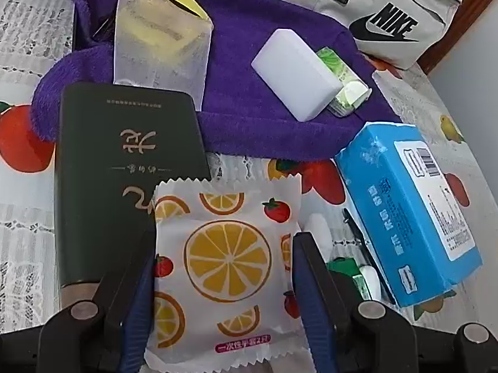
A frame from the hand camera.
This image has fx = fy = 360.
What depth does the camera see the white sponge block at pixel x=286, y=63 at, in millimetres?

330 mm

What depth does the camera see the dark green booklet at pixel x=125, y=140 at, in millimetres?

173 mm

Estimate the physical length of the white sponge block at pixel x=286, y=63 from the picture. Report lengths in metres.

0.083 m

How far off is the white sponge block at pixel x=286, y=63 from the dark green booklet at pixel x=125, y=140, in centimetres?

20.3 cm

